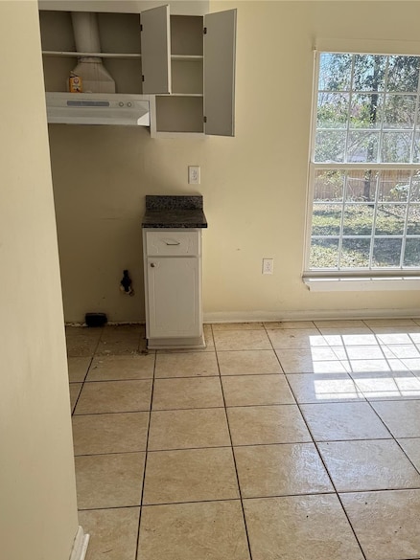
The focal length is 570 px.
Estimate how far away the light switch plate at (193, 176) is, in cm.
401.2
